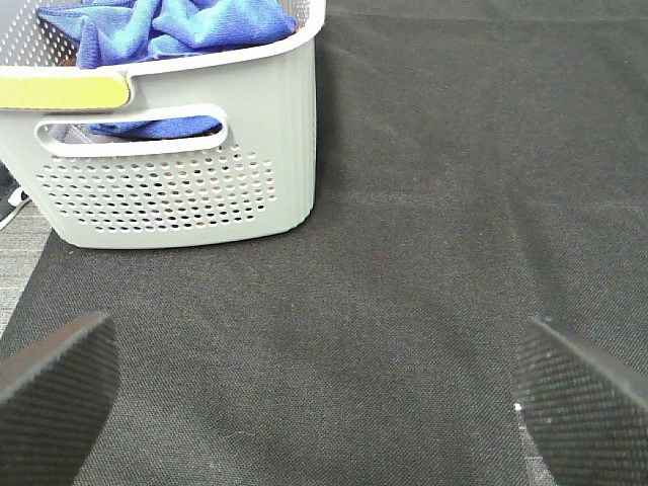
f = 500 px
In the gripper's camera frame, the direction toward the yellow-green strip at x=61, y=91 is up.
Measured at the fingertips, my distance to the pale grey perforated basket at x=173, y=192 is 29.1 centimetres.
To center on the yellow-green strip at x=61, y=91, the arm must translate left.
